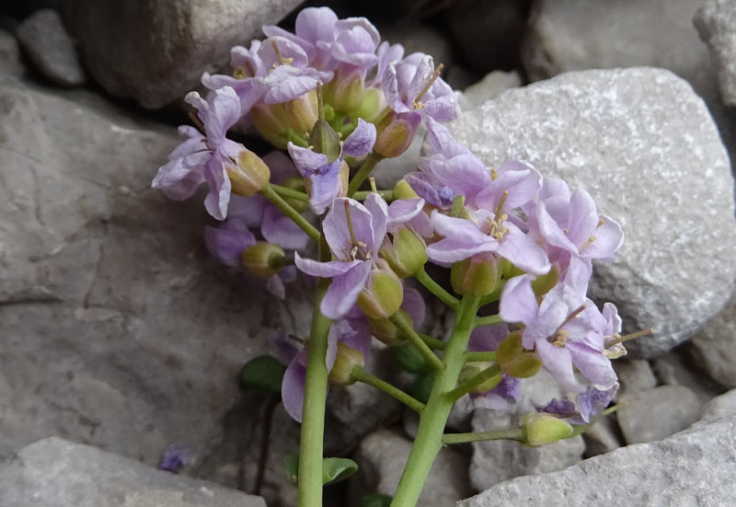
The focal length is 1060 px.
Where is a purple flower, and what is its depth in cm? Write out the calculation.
Location: (204, 154)
Edges: (189, 196), (225, 86)
Size in the image = sqrt((225 - 189)^2 + (196 - 86)^2) = 116 px
True size: about 1.6 cm
Distance = focal length * true size / size in the image = 1060 * 1.6 / 116 = 14.6 cm
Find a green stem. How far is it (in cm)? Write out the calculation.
Location: (483, 436)
Edges: (442, 439), (523, 433)
Size in the image = sqrt((523 - 442)^2 + (439 - 433)^2) = 81 px
True size: about 1.1 cm
Distance = focal length * true size / size in the image = 1060 * 1.1 / 81 = 14.4 cm
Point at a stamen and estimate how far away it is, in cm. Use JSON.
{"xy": [427, 86], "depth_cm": 14.6}
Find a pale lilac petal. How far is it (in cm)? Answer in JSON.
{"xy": [323, 267], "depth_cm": 13.0}
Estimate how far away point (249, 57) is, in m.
0.155
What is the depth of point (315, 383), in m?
0.143
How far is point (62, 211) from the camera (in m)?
0.165
